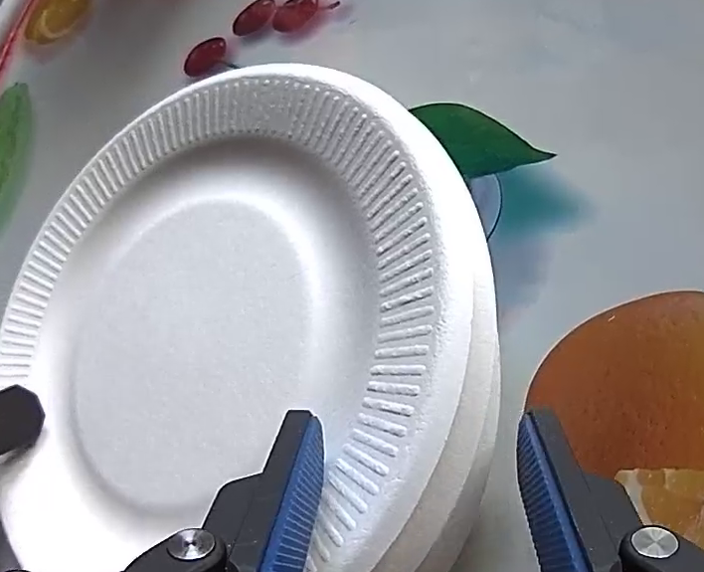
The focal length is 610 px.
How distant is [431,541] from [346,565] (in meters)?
0.019

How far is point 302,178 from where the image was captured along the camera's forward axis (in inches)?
6.62

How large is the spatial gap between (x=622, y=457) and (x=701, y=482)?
1.9 centimetres

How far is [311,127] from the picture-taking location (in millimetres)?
166

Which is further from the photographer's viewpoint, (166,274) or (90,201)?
(90,201)

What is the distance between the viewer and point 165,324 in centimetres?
17.6

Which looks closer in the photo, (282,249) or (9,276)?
(282,249)

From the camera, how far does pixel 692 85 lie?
0.459ft

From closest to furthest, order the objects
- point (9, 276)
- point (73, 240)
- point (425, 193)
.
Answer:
1. point (425, 193)
2. point (73, 240)
3. point (9, 276)

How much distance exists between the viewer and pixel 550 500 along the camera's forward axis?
3.47 inches

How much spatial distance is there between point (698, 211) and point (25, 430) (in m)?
0.203

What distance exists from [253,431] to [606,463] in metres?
0.084

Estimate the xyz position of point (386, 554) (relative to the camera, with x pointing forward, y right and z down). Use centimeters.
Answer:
(11.3, 0.6, 5.3)

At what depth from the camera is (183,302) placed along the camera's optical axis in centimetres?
17.6

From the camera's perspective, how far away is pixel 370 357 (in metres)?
0.135

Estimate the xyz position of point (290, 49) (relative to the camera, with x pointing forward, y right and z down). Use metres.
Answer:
(0.209, -0.023, -0.084)

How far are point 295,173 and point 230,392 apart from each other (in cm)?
6.3

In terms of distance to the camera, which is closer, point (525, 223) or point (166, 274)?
point (525, 223)

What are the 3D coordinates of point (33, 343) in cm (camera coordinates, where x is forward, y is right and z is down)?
(19.6, -11.3, 2.1)

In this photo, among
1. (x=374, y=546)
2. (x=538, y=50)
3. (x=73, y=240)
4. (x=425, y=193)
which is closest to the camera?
(x=374, y=546)

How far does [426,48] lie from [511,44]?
0.028 meters

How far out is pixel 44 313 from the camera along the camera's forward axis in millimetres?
200

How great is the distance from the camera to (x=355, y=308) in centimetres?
14.6
